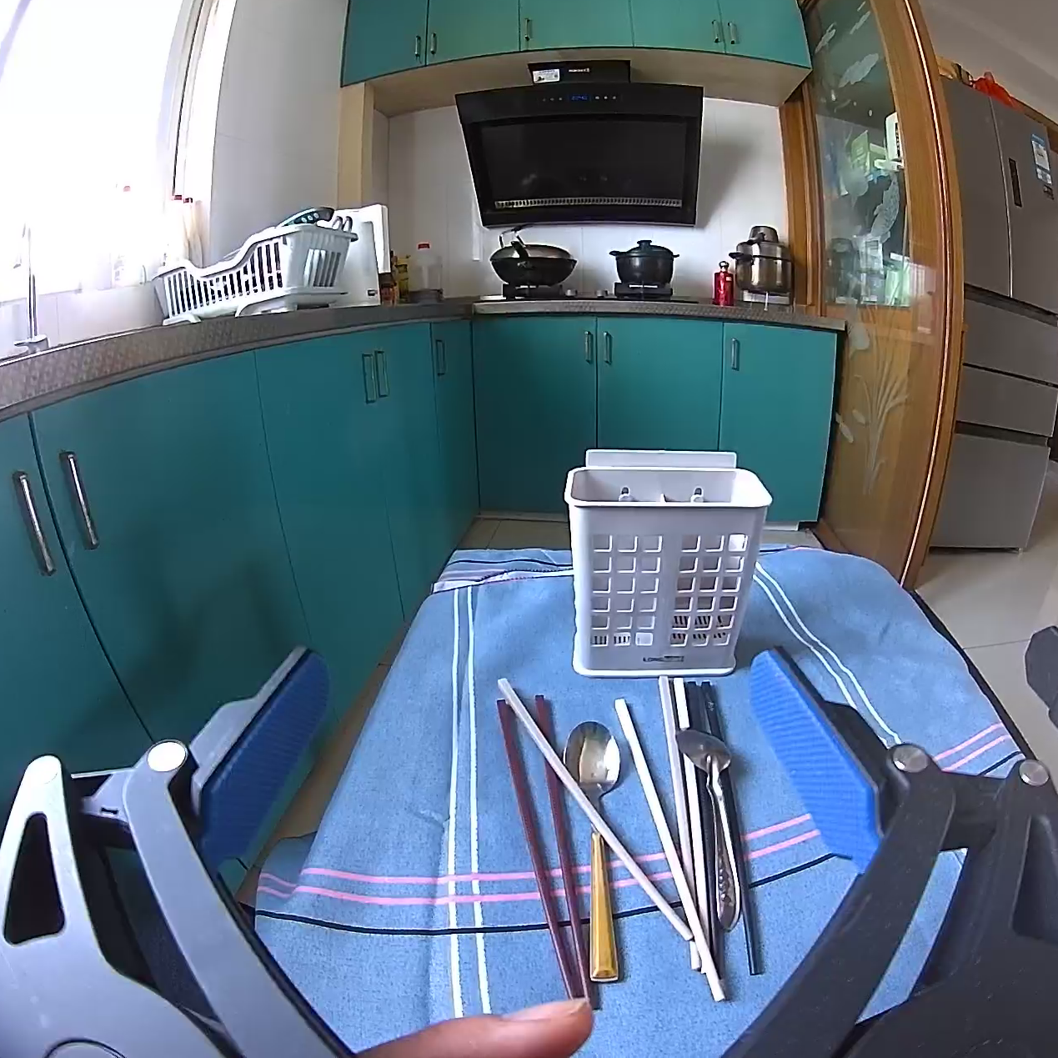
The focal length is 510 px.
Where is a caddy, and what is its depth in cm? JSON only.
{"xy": [667, 570], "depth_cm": 35.5}
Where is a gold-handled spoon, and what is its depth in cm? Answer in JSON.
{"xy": [604, 912], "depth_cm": 20.2}
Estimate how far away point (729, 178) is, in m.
1.73
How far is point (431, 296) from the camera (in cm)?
172.6
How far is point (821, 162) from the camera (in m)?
1.41
